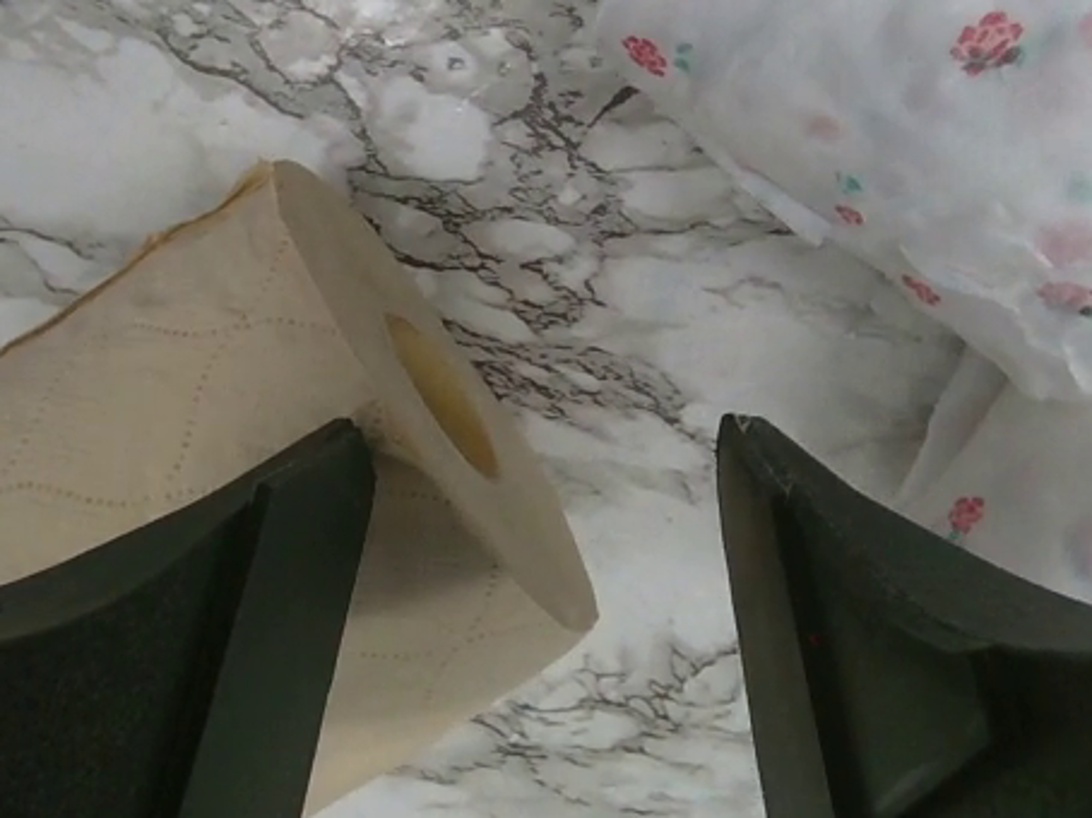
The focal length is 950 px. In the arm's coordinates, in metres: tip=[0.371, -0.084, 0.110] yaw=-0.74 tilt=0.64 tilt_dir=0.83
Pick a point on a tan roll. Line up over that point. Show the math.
Tan roll: at (169, 429)
Spot straight below the gripper: (554, 307)
Error right in the image ≈ -0.061 m
Error up in the image ≈ 0.000 m
Image right, in the arm's axes = (cos(yaw), sin(yaw)) = (cos(-0.74), sin(-0.74)) = (0.738, -0.674)
Image up, in the arm's axes = (-sin(yaw), cos(yaw)) = (0.674, 0.738)
Move = error right * image right + error up * image up = -0.061 * (0.738, -0.674) + 0.000 * (0.674, 0.738) = (-0.045, 0.041) m
Goal = tip + move = (0.371, -0.084) + (-0.045, 0.041) = (0.326, -0.043) m
Distance to move = sqrt((-0.045)^2 + 0.041^2) = 0.061 m
Already lined up (within 0.02 m)? 0.061 >= 0.02, so no
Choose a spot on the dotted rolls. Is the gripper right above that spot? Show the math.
Dotted rolls: at (1011, 20)
Spot straight below the gripper: (554, 307)
Error right in the image ≈ 0.067 m
Error up in the image ≈ 0.063 m
Image right, in the arm's axes = (cos(yaw), sin(yaw)) = (cos(-0.74), sin(-0.74)) = (0.738, -0.674)
Image up, in the arm's axes = (-sin(yaw), cos(yaw)) = (0.674, 0.738)
Move = error right * image right + error up * image up = 0.067 * (0.738, -0.674) + 0.063 * (0.674, 0.738) = (0.092, 0.001) m
Goal = tip + move = (0.371, -0.084) + (0.092, 0.001) = (0.463, -0.083) m
Distance to move = sqrt(0.092^2 + 0.001^2) = 0.092 m
Lined up (within 0.02 m)? 0.092 >= 0.02, so no
